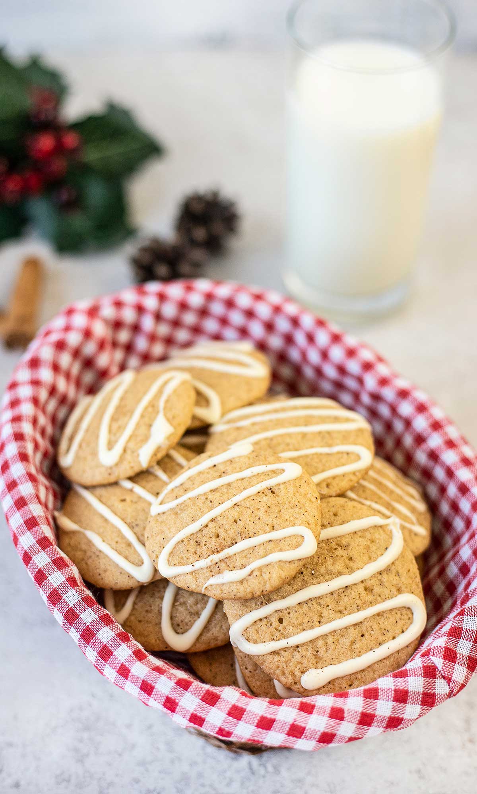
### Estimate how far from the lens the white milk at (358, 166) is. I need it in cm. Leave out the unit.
47.2

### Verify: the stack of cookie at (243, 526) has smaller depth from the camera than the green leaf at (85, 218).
yep

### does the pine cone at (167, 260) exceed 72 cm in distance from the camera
nope

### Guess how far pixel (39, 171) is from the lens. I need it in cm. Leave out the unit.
55.4

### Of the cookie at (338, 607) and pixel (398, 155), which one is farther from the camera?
pixel (398, 155)

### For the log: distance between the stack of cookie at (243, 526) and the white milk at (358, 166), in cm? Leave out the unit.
18.1

